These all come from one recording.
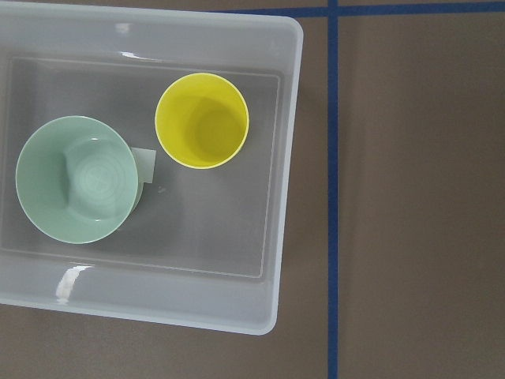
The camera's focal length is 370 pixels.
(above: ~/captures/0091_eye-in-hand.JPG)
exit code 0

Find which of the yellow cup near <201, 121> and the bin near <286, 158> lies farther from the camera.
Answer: the yellow cup
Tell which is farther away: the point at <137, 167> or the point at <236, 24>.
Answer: the point at <137, 167>
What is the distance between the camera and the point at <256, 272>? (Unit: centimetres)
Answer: 37.8cm
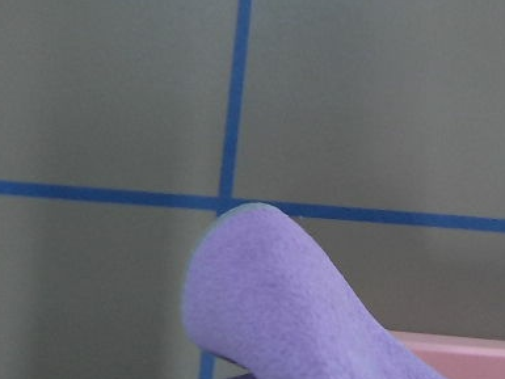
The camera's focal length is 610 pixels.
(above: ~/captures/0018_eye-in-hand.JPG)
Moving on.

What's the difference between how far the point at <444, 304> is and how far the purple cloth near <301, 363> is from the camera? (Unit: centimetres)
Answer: 24.3cm
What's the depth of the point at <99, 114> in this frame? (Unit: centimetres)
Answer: 45.0cm
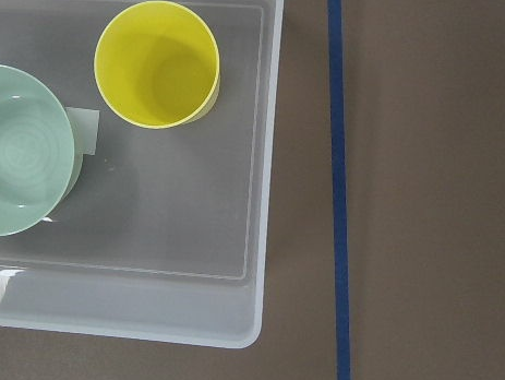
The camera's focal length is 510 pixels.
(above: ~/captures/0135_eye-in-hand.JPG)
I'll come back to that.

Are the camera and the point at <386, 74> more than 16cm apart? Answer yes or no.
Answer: yes
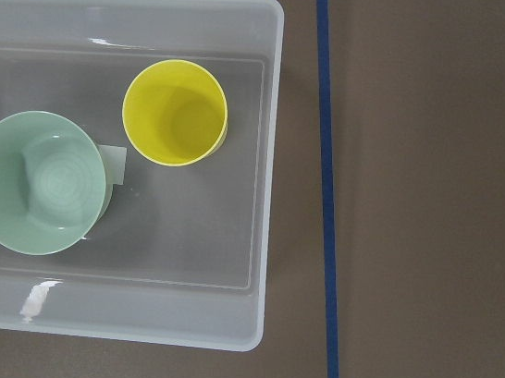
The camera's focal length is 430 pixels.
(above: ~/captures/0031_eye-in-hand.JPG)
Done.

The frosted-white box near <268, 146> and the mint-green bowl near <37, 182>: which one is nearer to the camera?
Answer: the frosted-white box
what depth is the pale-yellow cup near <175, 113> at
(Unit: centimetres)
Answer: 38.5cm
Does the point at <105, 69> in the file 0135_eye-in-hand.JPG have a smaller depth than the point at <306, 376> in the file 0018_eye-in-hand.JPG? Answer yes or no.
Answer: no
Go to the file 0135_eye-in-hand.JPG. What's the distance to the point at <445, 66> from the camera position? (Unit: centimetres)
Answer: 37.3cm
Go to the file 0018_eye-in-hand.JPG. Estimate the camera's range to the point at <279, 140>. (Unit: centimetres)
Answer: 44.7cm
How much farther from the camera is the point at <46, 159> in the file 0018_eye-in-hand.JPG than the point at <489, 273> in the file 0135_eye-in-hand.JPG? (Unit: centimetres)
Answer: 7.0cm
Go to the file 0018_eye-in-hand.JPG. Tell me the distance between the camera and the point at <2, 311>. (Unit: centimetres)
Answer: 44.1cm
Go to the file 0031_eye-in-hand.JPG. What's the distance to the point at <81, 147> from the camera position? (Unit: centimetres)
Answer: 39.4cm
